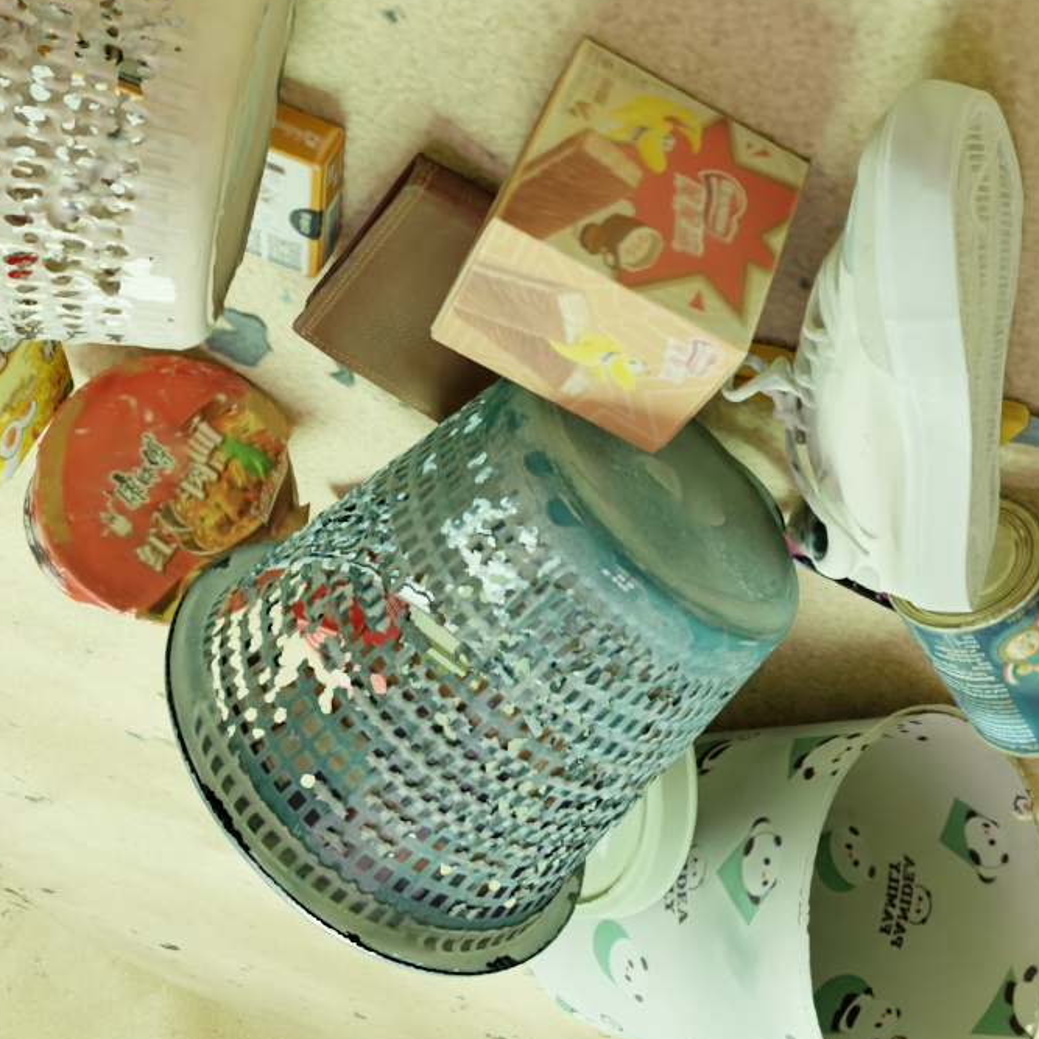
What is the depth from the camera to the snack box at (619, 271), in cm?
50.6
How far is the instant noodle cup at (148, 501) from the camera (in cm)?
75.5
